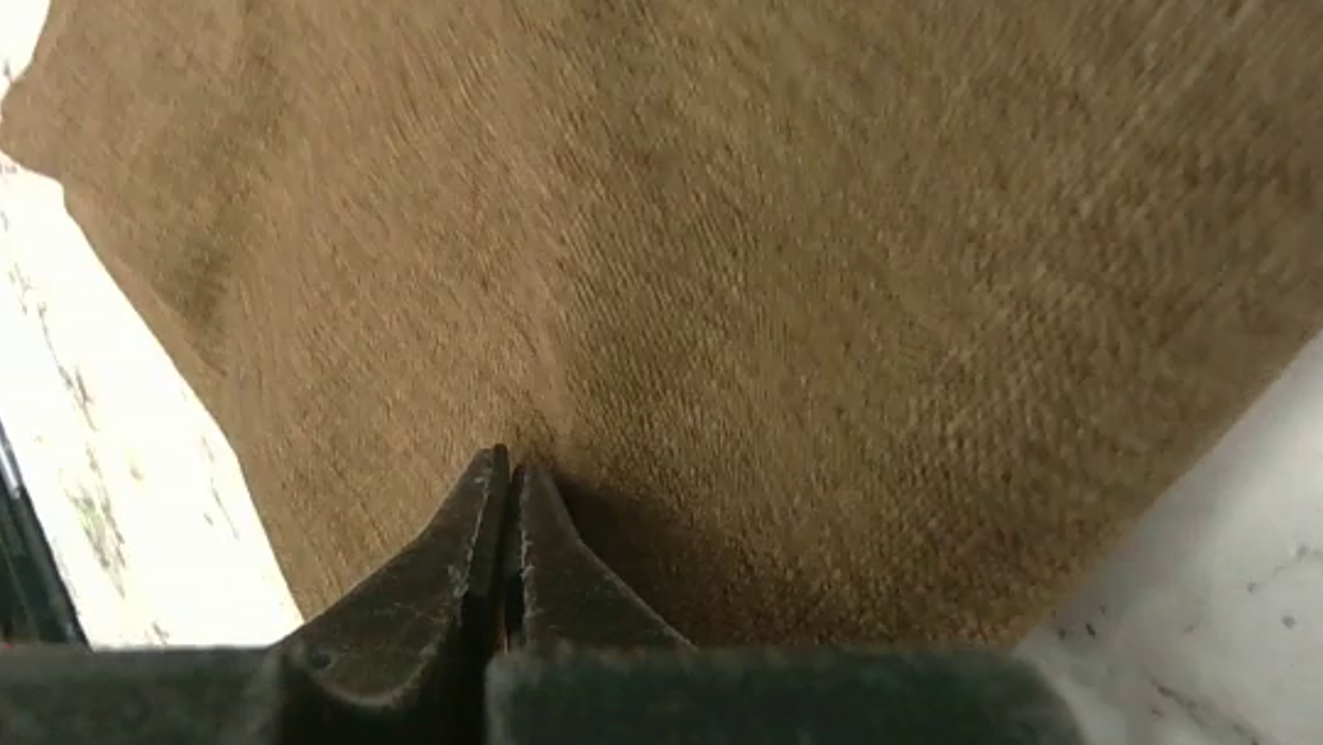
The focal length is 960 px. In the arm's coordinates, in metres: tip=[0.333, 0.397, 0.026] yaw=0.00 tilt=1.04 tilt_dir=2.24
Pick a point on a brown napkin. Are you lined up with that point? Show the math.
Brown napkin: pixel (809, 153)
Going straight down, the gripper lands at: (516, 483)
Error right in the image ≈ 0.054 m
Error up in the image ≈ 0.046 m
Image right, in the arm's axes = (cos(yaw), sin(yaw)) = (cos(0.00), sin(0.00)) = (1.000, 0.000)
Image up, in the arm's axes = (-sin(yaw), cos(yaw)) = (0.000, 1.000)
Move = error right * image right + error up * image up = 0.054 * (1.000, 0.000) + 0.046 * (0.000, 1.000) = (0.054, 0.046) m
New position = tip + move = (0.333, 0.397) + (0.054, 0.046) = (0.387, 0.443) m
Length of the move = sqrt(0.054^2 + 0.046^2) = 0.071 m
Lined up (within 0.02 m)? 0.071 >= 0.02, so no
